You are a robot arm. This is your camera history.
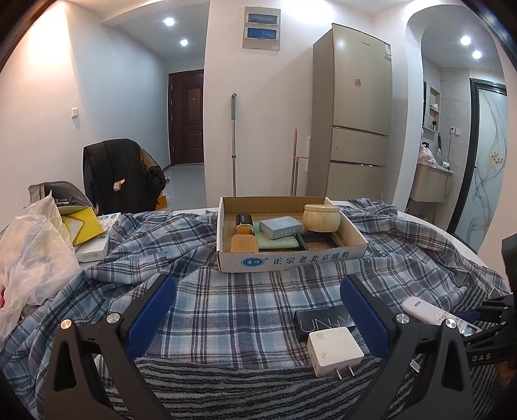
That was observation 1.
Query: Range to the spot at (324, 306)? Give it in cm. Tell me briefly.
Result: Maybe 22.8 centimetres.
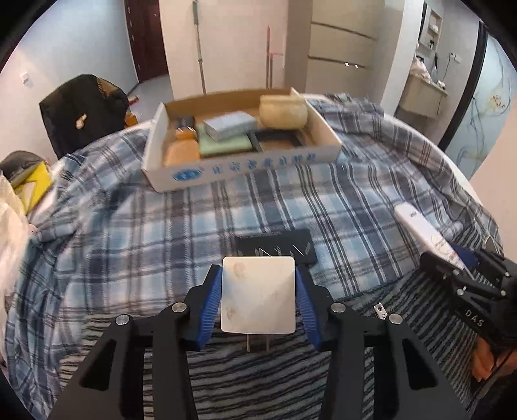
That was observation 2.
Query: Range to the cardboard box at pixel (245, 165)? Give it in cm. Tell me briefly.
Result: 21.4 centimetres from the camera.
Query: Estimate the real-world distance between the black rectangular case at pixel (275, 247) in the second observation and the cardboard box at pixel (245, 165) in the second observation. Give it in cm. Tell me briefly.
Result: Somewhere around 10.0 centimetres.
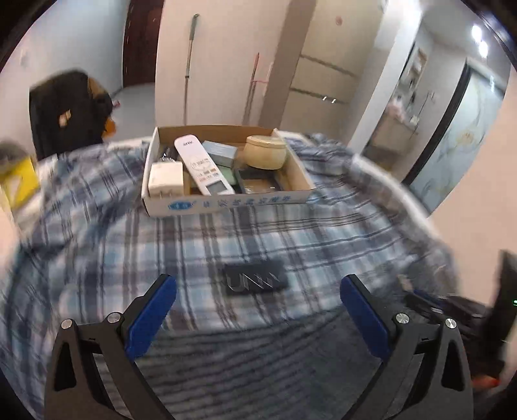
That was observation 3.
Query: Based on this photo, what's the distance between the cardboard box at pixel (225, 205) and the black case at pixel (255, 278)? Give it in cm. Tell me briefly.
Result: Somewhere around 10.5 centimetres.
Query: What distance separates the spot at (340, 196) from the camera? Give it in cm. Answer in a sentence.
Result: I'd say 36.5 centimetres.
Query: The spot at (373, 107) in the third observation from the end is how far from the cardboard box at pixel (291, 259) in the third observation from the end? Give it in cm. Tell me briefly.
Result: 141.5 centimetres or so.
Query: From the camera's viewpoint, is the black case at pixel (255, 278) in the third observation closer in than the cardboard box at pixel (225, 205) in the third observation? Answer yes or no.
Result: yes
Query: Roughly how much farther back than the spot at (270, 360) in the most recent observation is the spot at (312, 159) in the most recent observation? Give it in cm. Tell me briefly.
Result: Approximately 26.1 centimetres.
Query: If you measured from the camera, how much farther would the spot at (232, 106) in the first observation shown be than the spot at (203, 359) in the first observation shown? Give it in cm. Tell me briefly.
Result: Around 130.1 centimetres deeper.
